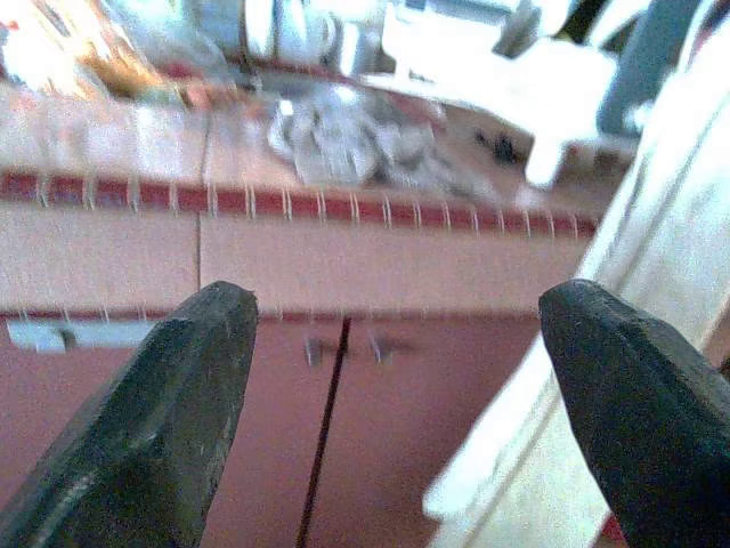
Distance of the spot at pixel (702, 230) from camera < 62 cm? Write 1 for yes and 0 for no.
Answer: 1
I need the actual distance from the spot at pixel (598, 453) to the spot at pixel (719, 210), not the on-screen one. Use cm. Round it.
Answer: 29 cm
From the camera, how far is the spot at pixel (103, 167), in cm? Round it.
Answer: 25 cm
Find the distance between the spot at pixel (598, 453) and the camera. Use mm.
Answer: 79 mm
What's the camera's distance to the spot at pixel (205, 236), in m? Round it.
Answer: 0.26 m
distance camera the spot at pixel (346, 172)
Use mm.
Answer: 286 mm
